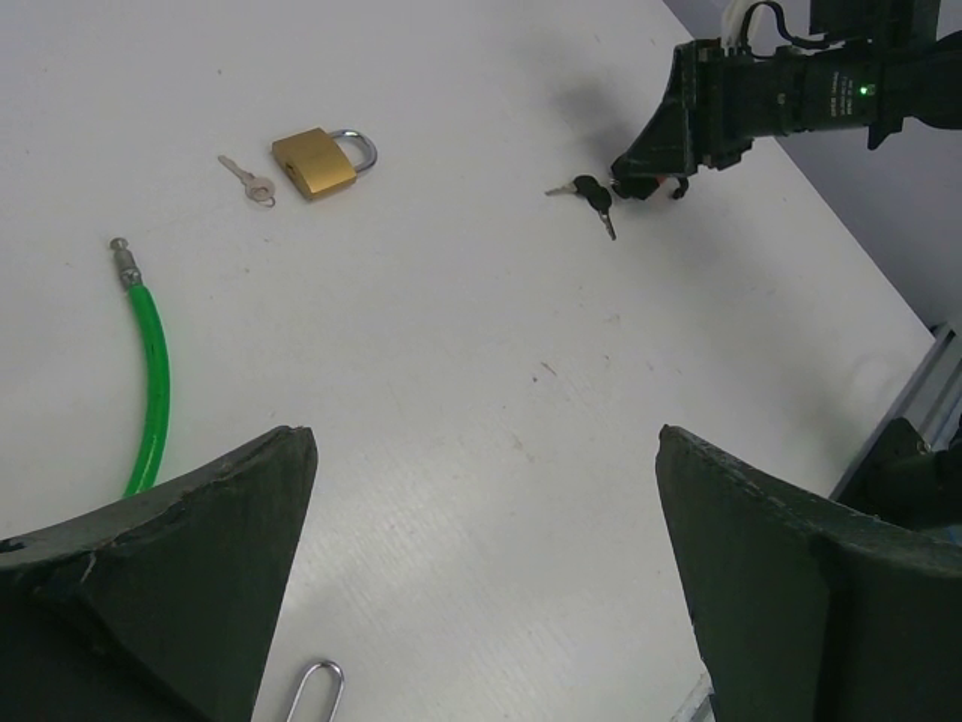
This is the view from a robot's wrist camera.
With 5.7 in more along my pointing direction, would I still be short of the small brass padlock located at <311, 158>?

yep

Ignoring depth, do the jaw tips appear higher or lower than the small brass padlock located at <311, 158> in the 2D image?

lower

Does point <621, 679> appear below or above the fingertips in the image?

below

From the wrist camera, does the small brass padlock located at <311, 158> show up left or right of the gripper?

left

